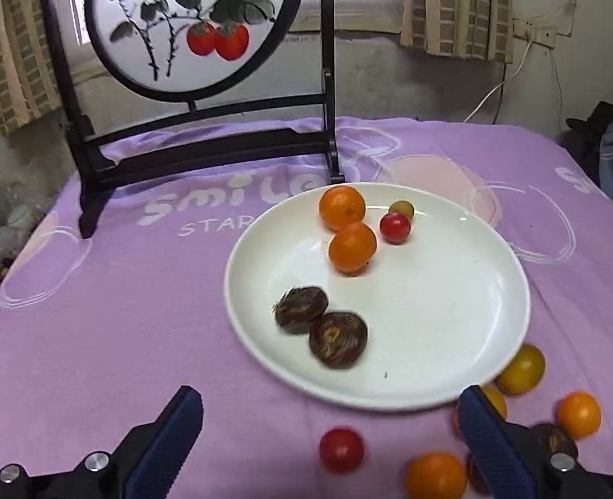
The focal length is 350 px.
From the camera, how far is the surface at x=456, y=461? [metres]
about 0.157 m
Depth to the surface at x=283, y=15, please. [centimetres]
about 29.7 cm
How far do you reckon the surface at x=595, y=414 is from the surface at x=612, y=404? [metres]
about 0.054 m
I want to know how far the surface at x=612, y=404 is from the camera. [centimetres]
about 18.2 cm
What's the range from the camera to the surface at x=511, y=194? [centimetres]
about 39.2 cm
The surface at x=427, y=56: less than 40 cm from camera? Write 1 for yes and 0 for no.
0
